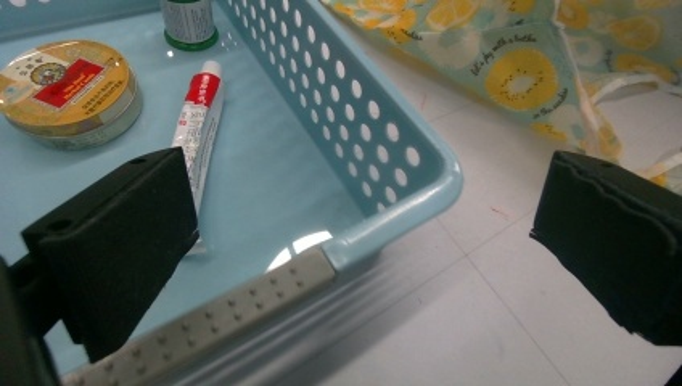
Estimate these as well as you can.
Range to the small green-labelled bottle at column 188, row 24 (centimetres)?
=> roughly 24.4 centimetres
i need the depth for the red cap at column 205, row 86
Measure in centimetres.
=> roughly 21.6 centimetres
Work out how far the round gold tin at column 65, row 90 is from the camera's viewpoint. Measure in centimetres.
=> roughly 19.9 centimetres
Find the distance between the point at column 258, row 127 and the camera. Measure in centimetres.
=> roughly 23.3 centimetres
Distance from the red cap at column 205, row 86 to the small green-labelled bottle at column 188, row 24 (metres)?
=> roughly 0.063 metres
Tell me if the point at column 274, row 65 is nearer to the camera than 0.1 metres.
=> no
